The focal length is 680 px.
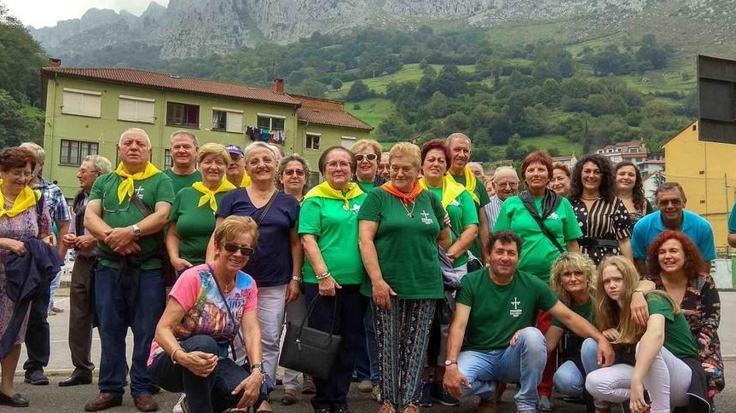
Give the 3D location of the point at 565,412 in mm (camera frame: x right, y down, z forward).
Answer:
(1591, 1659, 5476)

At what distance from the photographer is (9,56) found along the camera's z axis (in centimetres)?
6980

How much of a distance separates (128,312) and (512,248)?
302 cm

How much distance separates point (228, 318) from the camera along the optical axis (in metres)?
4.27

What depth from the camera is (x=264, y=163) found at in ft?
16.7

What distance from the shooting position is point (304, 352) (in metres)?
4.65

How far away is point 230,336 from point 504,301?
6.92 ft

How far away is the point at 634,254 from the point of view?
572cm

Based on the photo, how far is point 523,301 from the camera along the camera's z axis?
520 centimetres

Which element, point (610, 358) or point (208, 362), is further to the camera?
point (610, 358)

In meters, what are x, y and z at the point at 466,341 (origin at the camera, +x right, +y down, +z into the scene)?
(0.77, 1.05, 5.33)

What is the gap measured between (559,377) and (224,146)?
3.26 meters

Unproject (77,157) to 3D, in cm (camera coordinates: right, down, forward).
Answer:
(-1834, -312, 4306)

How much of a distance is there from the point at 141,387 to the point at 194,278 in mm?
1583

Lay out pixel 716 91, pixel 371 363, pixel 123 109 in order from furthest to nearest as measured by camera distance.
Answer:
pixel 123 109, pixel 716 91, pixel 371 363

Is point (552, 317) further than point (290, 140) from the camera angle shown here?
No

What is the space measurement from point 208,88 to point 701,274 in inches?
1803

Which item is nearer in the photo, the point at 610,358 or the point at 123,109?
the point at 610,358

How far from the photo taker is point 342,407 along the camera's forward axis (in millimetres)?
4880

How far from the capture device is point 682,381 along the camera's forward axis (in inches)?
180

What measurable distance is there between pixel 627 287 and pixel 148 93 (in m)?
44.9

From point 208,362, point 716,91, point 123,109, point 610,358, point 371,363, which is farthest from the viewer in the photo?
point 123,109

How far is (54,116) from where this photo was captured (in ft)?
139
